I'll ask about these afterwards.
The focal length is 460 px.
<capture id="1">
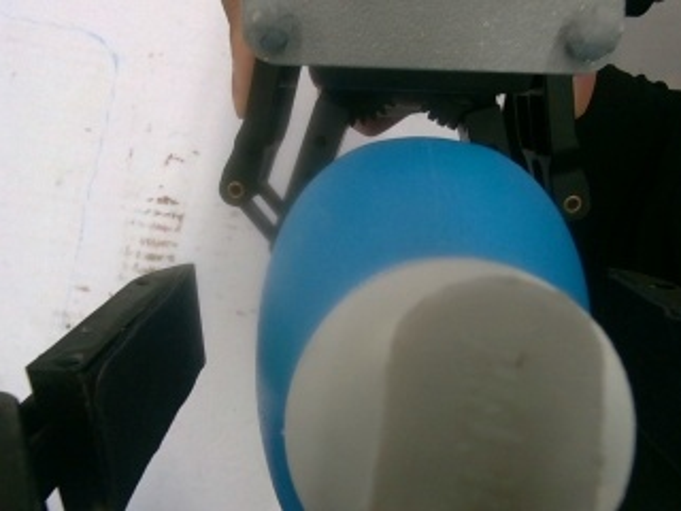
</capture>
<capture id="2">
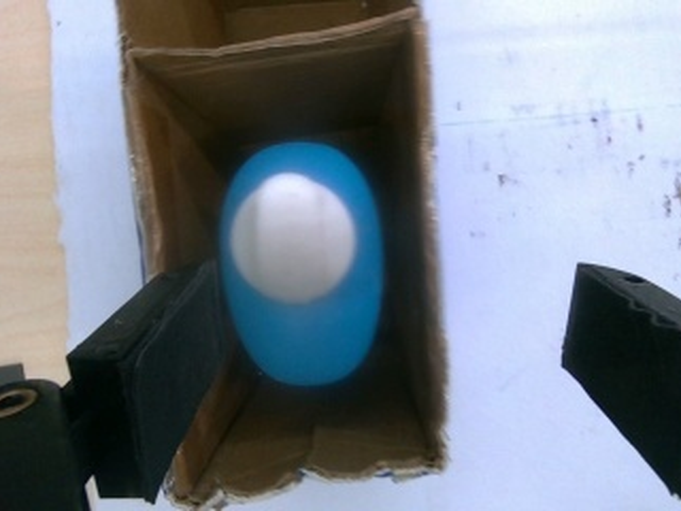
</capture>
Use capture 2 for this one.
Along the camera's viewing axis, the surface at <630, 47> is 12 inches out.
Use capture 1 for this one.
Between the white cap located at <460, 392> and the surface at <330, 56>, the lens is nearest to the white cap located at <460, 392>.
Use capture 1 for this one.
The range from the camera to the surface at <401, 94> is 5 inches.
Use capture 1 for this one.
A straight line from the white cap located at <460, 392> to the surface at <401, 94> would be 4 inches long.
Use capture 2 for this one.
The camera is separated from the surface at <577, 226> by 12 inches.
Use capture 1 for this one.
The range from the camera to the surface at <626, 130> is 17 inches.
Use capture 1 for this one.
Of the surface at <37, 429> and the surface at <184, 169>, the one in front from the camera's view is the surface at <37, 429>.
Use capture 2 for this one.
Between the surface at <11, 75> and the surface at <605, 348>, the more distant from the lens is the surface at <11, 75>.
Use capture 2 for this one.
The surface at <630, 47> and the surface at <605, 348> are 13 inches apart.
